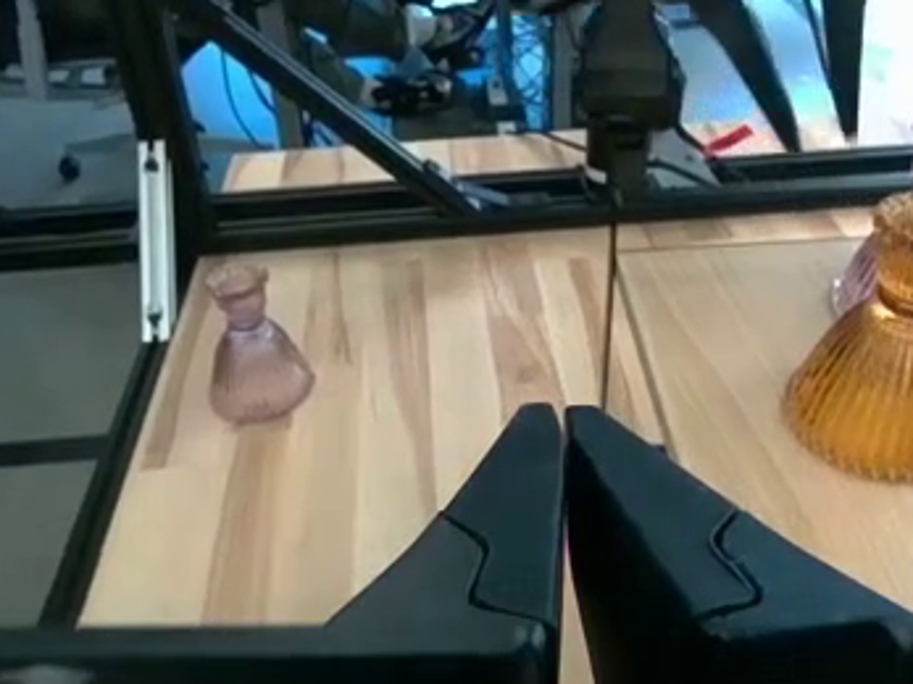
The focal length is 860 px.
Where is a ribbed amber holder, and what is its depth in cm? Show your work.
Location: (877, 388)
Edge pixels: (869, 478), (905, 193)
Span in the image = sqrt((905 - 869)**2 + (478 - 193)**2) = 287 px
Actual span ~ 10.3 cm
Distance = focal length * actual span / span in the image = 860 * 10.3 / 287 = 30.9 cm
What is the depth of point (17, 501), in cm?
156.5
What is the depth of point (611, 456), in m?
0.089
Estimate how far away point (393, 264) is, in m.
0.697
